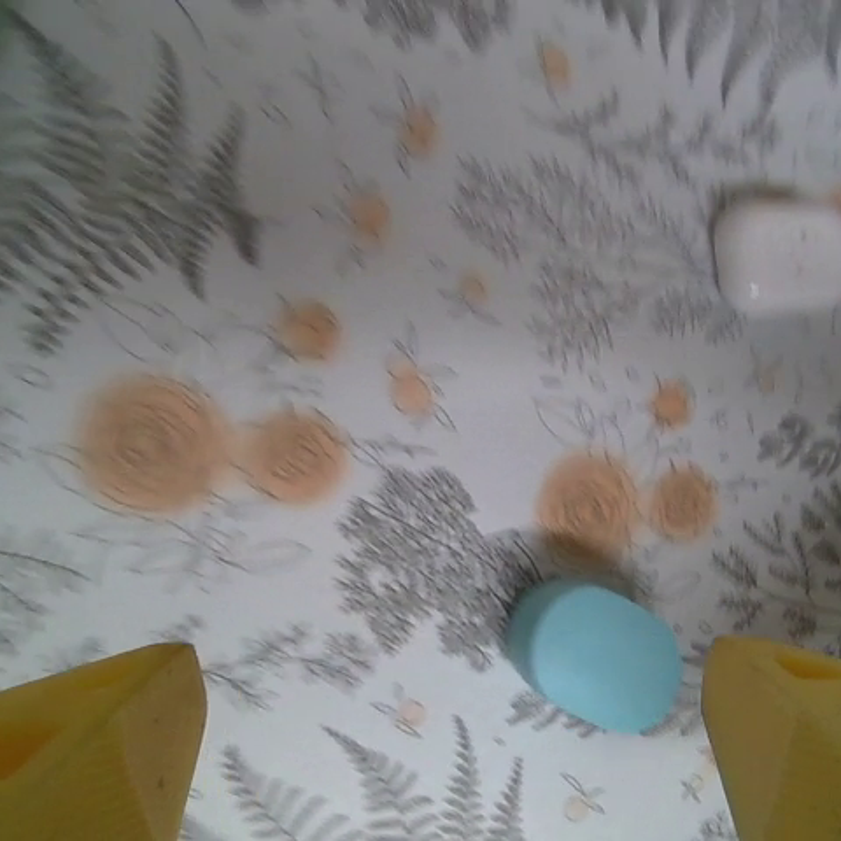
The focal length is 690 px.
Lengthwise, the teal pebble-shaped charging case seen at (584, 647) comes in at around 6.0 centimetres.
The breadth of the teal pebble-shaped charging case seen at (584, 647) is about 4.0 centimetres.
